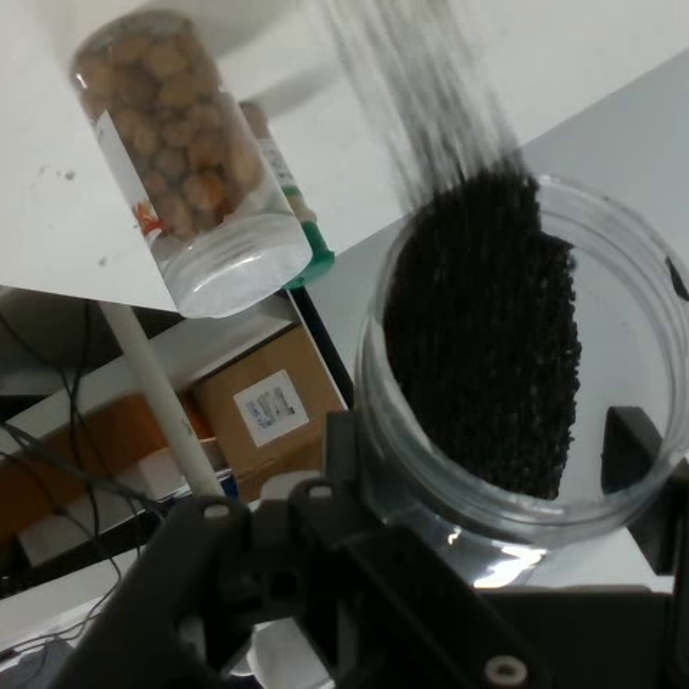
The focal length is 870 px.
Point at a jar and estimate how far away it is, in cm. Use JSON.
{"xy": [224, 236], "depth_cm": 35.4}
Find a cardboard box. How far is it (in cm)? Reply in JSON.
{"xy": [264, 405], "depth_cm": 140.9}
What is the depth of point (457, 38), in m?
0.533
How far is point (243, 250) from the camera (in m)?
0.352
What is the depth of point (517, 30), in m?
0.565
